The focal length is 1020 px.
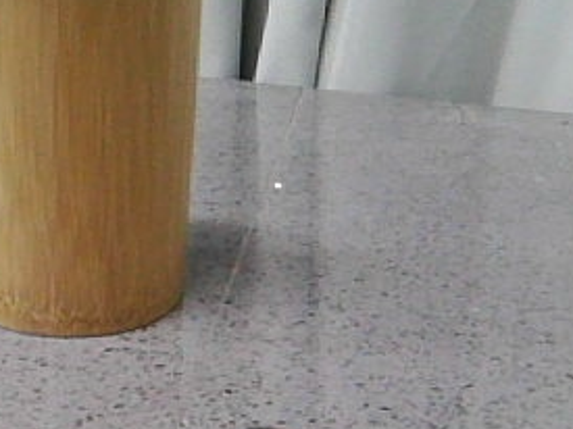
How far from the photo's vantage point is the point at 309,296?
1.263 feet

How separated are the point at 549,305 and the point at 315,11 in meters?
0.33

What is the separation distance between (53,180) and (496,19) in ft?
1.50

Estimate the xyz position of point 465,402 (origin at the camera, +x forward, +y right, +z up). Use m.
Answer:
(0.324, 0.056, -0.059)

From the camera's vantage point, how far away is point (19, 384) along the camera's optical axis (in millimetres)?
308

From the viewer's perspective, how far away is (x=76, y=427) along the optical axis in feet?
0.95

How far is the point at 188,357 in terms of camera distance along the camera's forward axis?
333 mm

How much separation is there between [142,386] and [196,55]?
11.0cm

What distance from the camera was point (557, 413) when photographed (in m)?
0.32

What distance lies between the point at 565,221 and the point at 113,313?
0.24m

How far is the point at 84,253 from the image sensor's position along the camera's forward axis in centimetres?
32.5

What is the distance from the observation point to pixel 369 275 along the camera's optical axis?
0.41 meters

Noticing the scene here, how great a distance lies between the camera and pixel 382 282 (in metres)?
0.40

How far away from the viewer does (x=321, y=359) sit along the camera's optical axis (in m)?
0.34

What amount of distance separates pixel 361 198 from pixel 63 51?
0.22 metres

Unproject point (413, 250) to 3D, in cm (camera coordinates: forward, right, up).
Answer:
(43.6, 5.3, -1.5)

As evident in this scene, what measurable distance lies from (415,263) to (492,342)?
6.8 cm

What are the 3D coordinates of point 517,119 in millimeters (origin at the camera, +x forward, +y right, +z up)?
(647, 143, 59)
